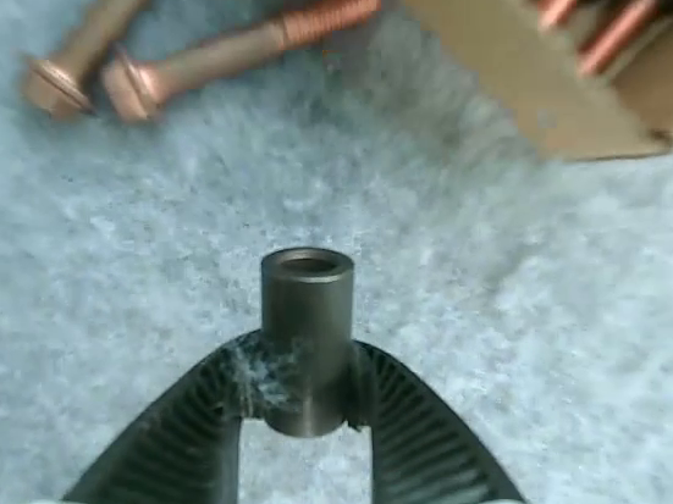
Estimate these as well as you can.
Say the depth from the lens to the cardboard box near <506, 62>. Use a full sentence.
The distance between the lens and the cardboard box near <506, 62> is 5.3 inches.
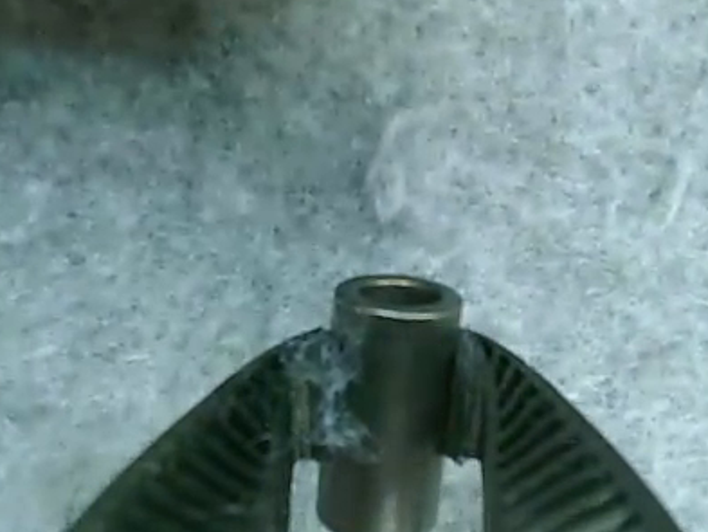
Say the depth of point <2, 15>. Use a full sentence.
The distance between the lens and point <2, 15> is 6.0 inches.
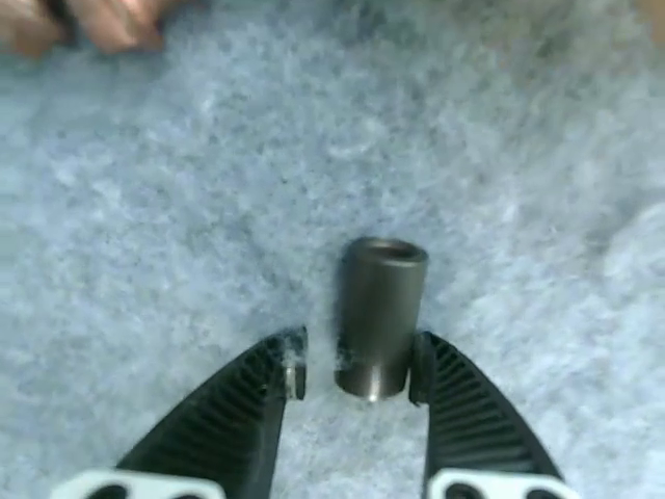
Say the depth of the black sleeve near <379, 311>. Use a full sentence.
The distance between the lens and the black sleeve near <379, 311> is 4.1 inches.
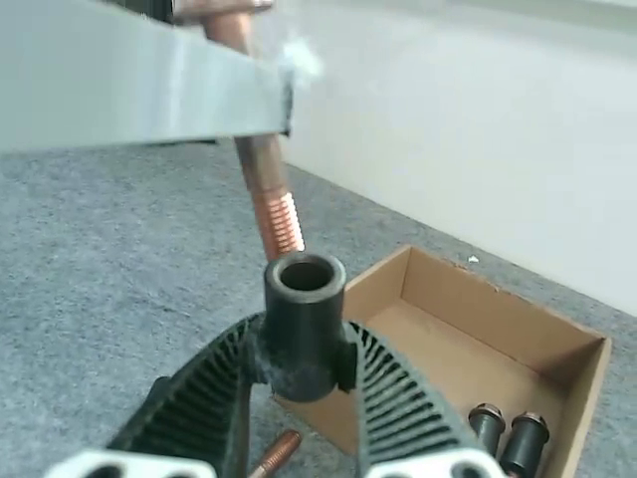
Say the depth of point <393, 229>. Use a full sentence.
The distance between the lens and point <393, 229> is 19.4 inches.
